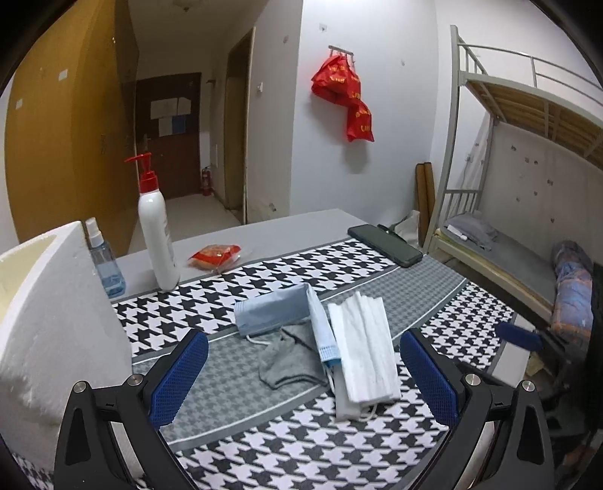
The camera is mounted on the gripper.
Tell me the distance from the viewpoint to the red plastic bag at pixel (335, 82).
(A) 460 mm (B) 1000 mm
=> (B) 1000 mm
